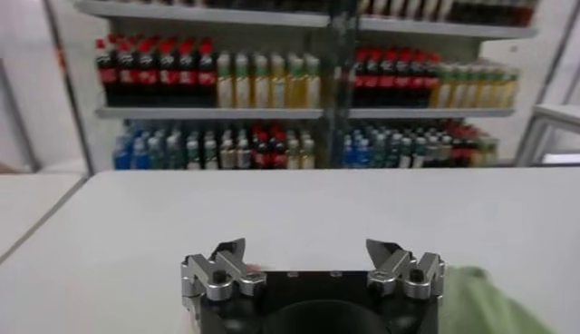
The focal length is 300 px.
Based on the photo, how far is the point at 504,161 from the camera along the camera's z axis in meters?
2.289

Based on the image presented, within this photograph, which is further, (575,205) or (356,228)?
(575,205)

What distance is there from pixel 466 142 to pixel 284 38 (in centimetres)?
102.4

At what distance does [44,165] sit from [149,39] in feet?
3.965

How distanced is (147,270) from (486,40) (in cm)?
194.3

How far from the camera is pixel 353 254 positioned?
0.385 metres

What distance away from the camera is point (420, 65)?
1.297 meters

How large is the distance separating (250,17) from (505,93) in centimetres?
122.4

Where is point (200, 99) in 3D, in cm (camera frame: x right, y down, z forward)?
(-35.7, -28.7, 118.9)

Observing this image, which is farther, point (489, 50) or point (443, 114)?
point (489, 50)

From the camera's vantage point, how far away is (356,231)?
1.402 feet

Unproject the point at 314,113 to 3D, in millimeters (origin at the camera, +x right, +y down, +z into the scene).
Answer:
(104, -242, 1257)

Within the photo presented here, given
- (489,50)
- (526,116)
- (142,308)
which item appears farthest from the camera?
(526,116)

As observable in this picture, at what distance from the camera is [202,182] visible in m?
0.524

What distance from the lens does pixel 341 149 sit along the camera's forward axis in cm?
131.9

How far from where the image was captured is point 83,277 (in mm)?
329

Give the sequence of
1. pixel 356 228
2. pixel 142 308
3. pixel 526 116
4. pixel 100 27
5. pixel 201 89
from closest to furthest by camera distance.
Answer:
pixel 142 308
pixel 356 228
pixel 201 89
pixel 100 27
pixel 526 116

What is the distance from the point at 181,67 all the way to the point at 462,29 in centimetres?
115.3

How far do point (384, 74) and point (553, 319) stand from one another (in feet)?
3.708

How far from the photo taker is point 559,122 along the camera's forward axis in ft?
3.950

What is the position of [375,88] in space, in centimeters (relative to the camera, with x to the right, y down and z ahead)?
(37.3, -36.2, 130.2)

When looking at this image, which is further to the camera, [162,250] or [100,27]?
[100,27]

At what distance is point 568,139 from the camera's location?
2.405 meters
